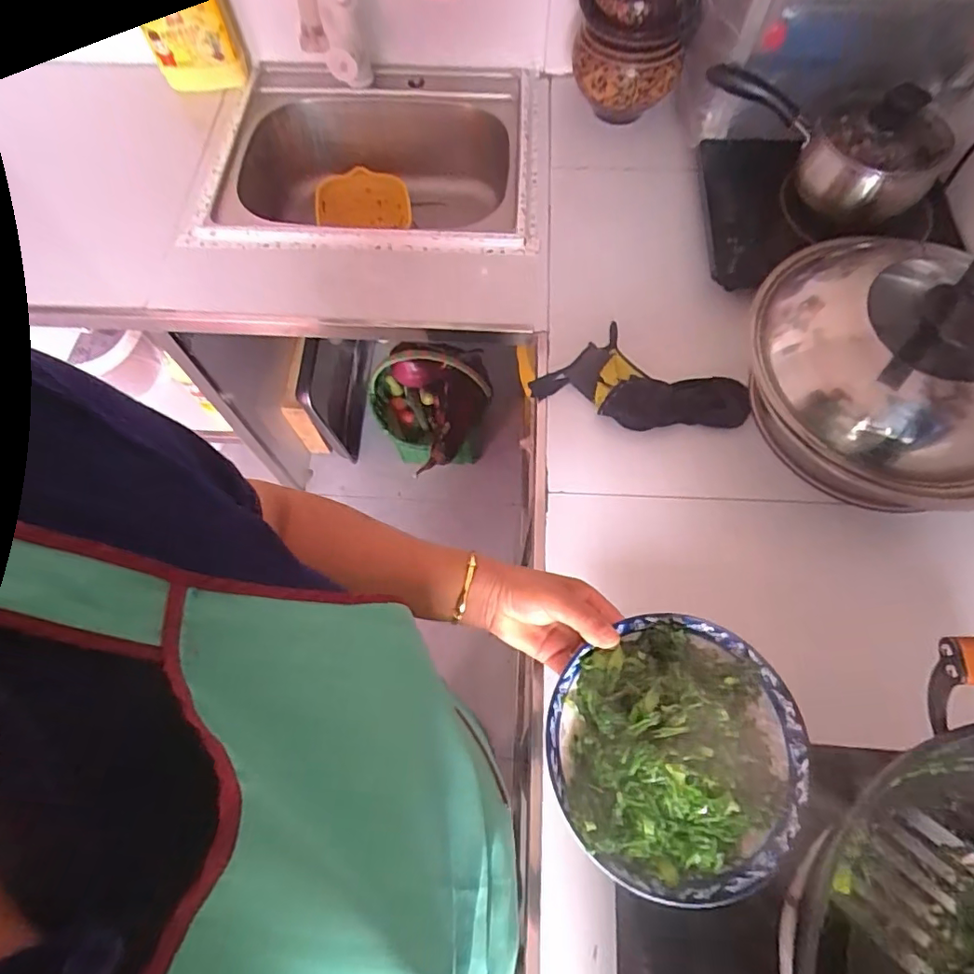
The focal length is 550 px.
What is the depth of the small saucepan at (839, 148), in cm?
76.8
